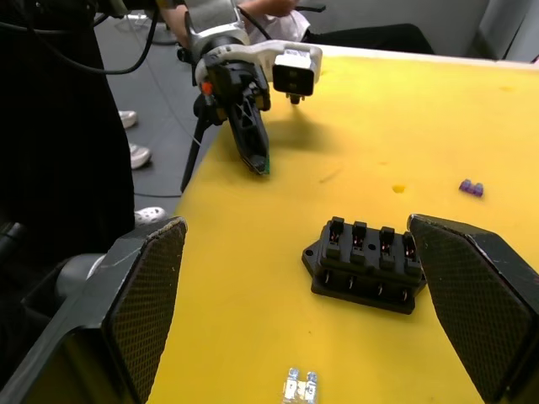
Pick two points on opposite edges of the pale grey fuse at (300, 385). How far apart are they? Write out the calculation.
Real size ≈ 1.7 cm
Endpoints: (285, 385), (317, 385)
Size in pixels = 317 − 285 = 32 px
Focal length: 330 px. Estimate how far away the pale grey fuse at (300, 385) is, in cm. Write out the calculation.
Depth = focal length × real size / size in pixels = 330 × 1.7 / 32 = 17.5 cm
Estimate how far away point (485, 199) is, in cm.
28.2
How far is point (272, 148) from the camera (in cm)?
33.8
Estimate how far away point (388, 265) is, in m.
0.197
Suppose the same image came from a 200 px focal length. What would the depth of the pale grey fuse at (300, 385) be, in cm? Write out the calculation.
Depth = focal length × real size / size in pixels = 200 × 1.7 / 32 = 10.6 cm
